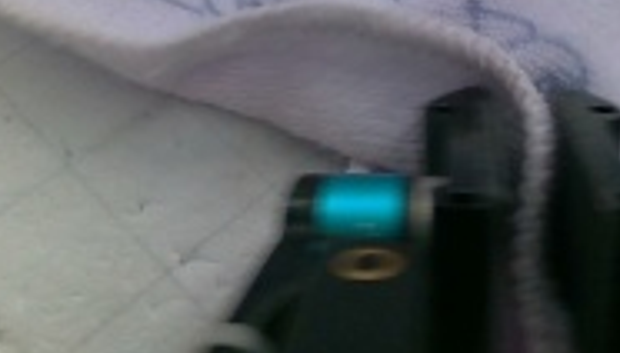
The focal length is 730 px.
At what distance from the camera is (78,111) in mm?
124

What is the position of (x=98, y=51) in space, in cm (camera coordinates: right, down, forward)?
(-2.7, -1.7, 10.2)

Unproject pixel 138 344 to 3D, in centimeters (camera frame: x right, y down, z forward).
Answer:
(-2.2, 2.2, 10.6)

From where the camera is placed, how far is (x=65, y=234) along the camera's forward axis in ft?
0.373

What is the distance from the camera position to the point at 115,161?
4.70 inches

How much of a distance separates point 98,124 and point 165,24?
0.026 m

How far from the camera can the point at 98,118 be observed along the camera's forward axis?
0.123m

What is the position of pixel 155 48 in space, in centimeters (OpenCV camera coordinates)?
(-2.0, -1.7, 9.8)

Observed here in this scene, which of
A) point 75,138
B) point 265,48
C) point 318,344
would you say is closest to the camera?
point 318,344

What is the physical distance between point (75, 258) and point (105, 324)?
0.037 feet

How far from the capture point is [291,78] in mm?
98

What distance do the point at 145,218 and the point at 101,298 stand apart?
0.013m

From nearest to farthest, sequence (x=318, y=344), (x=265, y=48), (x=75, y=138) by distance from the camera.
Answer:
(x=318, y=344) → (x=265, y=48) → (x=75, y=138)

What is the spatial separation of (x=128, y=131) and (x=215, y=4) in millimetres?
27

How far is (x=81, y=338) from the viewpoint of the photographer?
10.7 cm

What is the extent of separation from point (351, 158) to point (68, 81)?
5.3 centimetres

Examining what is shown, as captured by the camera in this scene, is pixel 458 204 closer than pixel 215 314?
Yes

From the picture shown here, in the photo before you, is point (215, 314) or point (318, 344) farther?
point (215, 314)

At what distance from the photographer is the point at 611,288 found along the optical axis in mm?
72

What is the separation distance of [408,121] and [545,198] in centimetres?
2.1

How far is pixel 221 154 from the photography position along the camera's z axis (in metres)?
0.113

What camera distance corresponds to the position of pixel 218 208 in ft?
0.378

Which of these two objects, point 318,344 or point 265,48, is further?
point 265,48
